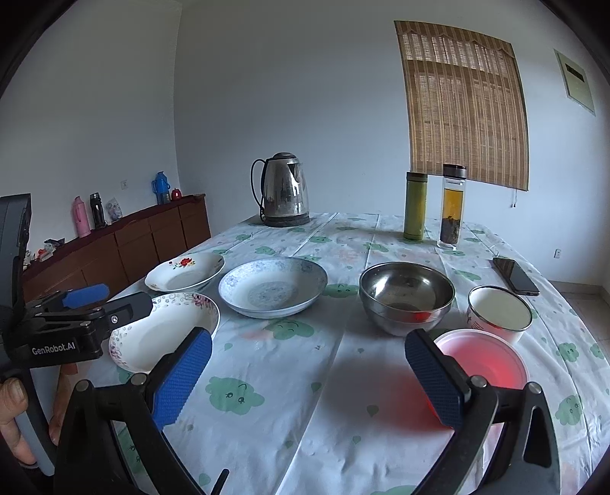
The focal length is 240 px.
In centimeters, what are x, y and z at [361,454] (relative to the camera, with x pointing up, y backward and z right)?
(-15.9, -14.1, 4.5)

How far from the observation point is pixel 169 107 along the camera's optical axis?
6.661ft

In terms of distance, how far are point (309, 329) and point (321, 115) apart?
1925mm

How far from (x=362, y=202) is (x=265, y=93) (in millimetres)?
1377

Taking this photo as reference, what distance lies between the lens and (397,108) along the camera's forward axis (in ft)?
4.833

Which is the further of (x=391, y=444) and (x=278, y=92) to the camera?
(x=278, y=92)

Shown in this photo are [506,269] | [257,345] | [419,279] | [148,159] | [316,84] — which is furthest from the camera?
[148,159]

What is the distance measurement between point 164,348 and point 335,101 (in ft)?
6.637

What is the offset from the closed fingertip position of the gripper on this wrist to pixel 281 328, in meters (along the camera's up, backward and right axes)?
(-0.052, -0.176, -0.036)

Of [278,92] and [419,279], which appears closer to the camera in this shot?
[419,279]

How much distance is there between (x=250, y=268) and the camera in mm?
427

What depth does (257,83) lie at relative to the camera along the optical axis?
67.36 inches

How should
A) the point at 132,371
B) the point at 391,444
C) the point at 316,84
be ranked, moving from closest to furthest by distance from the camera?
1. the point at 391,444
2. the point at 132,371
3. the point at 316,84

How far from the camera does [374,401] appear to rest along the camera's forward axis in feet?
0.627

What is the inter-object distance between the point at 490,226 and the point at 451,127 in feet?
2.968

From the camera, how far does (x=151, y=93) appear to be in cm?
171.7

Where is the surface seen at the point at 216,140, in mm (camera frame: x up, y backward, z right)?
(1285, -2102, -961)

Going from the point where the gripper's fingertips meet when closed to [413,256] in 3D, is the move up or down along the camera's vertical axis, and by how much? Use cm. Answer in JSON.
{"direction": "up", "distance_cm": 5.0}

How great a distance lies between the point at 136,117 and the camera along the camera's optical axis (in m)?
1.661

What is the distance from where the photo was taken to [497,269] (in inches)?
15.92

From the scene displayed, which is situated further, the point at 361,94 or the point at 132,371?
the point at 361,94

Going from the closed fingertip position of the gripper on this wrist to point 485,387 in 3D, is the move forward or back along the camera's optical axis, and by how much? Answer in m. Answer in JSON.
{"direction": "back", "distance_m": 0.072}

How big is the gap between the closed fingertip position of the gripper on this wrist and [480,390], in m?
0.095

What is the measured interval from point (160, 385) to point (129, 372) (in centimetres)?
24.8

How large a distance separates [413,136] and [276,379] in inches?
78.36

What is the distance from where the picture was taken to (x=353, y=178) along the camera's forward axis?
6.035 ft

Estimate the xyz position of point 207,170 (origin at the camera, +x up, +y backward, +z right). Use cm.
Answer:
(101.0, -228.1, -109.6)
